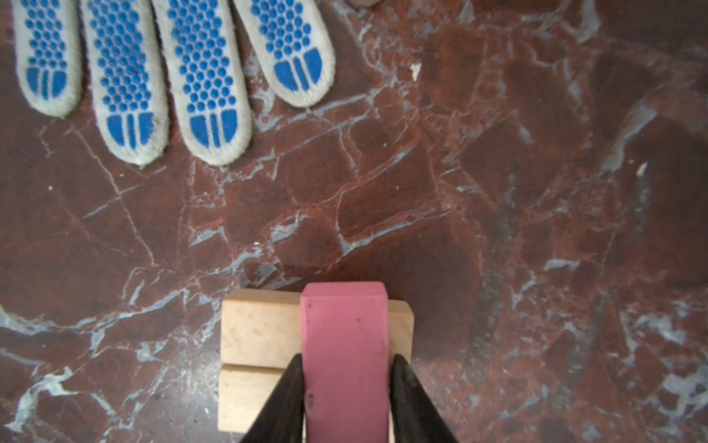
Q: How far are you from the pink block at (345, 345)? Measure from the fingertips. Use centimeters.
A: roughly 1.7 cm
